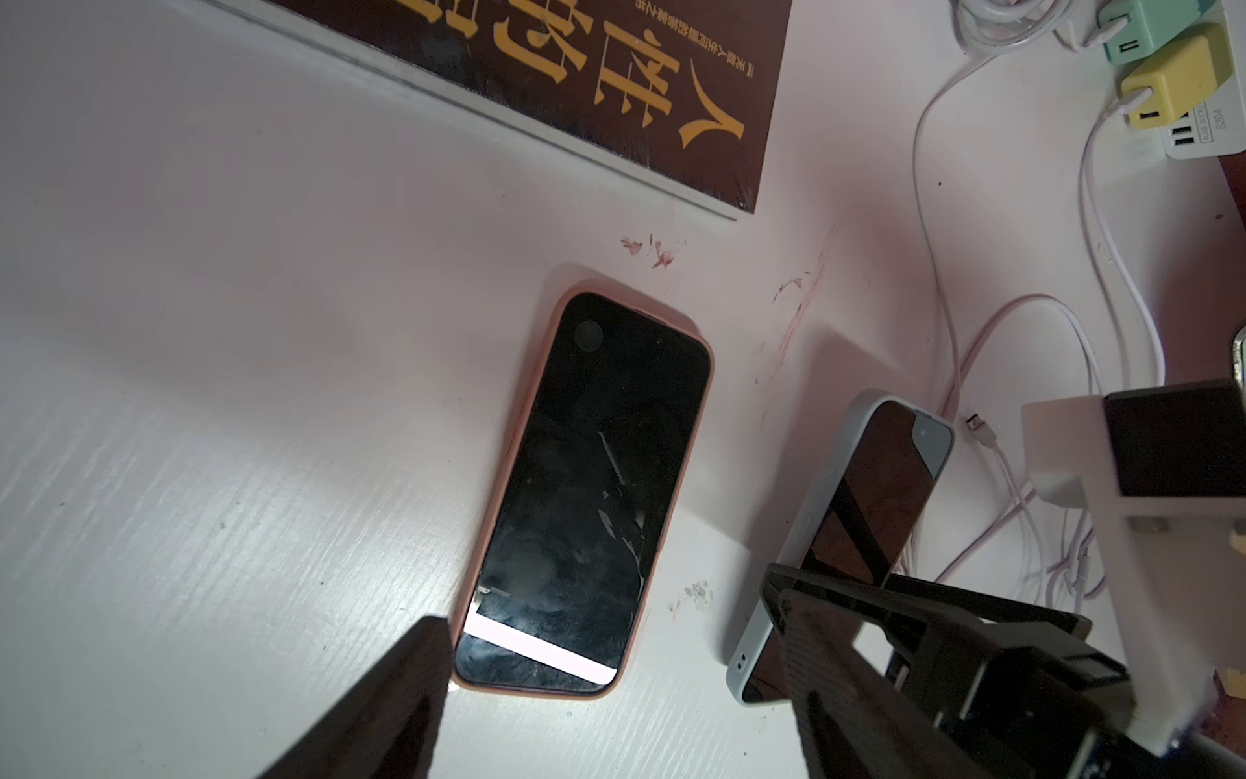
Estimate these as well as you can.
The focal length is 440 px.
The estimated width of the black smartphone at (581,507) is 7.5 cm.
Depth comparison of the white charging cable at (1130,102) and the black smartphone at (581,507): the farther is the white charging cable.
